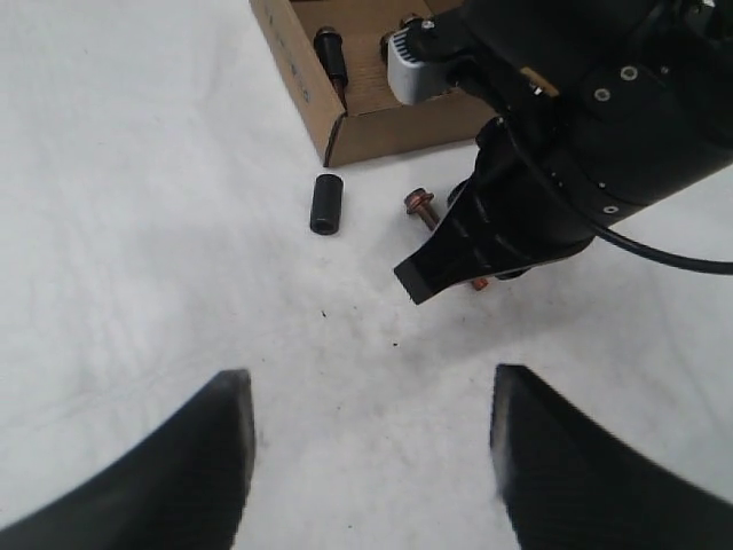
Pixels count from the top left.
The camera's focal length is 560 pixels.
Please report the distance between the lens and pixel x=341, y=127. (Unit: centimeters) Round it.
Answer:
33
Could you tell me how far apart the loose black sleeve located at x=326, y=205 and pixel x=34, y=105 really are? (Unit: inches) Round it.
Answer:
7
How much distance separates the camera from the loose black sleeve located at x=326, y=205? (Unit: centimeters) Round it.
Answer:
33
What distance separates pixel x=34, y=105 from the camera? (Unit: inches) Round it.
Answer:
13
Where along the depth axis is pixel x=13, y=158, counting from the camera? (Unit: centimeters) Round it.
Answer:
31
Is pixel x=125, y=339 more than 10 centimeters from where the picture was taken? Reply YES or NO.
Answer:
YES.
